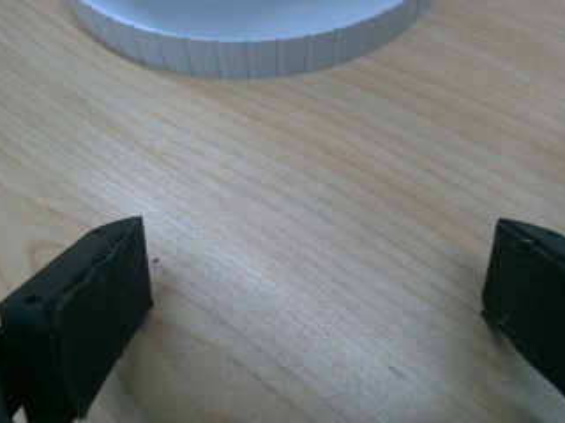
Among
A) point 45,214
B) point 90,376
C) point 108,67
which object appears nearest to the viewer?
point 90,376

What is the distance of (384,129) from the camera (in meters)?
0.125

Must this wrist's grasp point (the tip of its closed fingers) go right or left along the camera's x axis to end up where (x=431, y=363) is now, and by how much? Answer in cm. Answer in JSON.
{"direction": "right", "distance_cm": 2.7}

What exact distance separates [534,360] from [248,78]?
11.5 centimetres

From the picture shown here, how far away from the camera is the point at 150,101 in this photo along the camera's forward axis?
131 mm

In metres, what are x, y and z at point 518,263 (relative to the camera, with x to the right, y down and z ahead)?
(0.046, 0.010, 0.074)

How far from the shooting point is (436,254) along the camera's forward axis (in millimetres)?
105

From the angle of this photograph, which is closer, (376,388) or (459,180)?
(376,388)

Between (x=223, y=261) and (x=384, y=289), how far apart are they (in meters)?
0.043

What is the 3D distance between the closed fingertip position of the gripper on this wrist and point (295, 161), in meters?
0.024

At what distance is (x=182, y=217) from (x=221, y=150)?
25 mm

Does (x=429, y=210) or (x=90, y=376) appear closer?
(x=90, y=376)

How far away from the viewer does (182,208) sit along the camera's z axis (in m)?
0.111

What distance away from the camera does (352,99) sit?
0.430ft

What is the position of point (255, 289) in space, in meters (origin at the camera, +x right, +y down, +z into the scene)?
(-0.007, 0.020, 0.100)

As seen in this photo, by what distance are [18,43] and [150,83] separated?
5.9 cm

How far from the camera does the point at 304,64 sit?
133mm

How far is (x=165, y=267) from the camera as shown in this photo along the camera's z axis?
103mm

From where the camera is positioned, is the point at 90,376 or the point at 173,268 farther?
the point at 173,268

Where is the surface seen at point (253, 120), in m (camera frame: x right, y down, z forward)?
(-0.010, -0.030, 0.127)

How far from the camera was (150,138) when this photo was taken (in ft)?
0.406

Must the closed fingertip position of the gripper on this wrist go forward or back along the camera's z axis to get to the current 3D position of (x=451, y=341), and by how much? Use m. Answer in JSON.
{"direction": "back", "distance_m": 0.018}

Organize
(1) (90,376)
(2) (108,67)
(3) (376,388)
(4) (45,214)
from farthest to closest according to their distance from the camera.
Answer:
(2) (108,67), (4) (45,214), (3) (376,388), (1) (90,376)

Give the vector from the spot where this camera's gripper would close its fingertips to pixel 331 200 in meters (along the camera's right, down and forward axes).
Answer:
(0.006, -0.010, 0.000)

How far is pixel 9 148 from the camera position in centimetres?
12.2

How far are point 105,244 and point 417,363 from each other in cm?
7.5

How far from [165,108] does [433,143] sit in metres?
0.089
